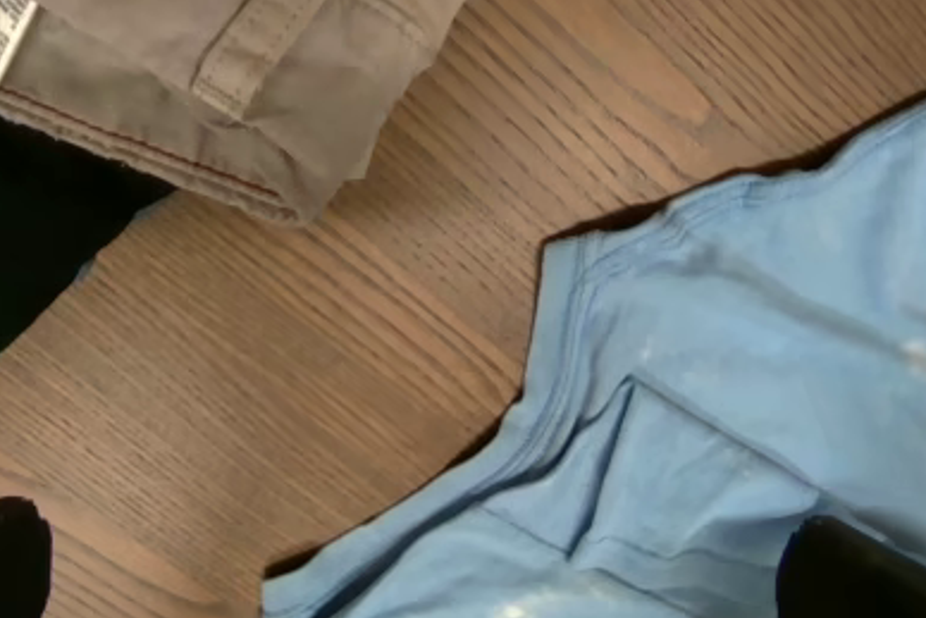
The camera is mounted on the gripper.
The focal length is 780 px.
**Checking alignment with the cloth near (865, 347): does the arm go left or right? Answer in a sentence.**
The lateral correction needed for the cloth near (865, 347) is to the right.

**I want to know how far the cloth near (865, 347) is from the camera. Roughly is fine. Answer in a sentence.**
The depth of the cloth near (865, 347) is 32 centimetres.

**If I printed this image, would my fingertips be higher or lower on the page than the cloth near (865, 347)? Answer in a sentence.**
In the image, the fingertips appear lower than the cloth near (865, 347).

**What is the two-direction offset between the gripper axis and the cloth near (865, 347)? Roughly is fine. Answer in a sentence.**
To center the cloth near (865, 347) on the tool axis, the gripper moves 18 centimetres right and 10 centimetres down.

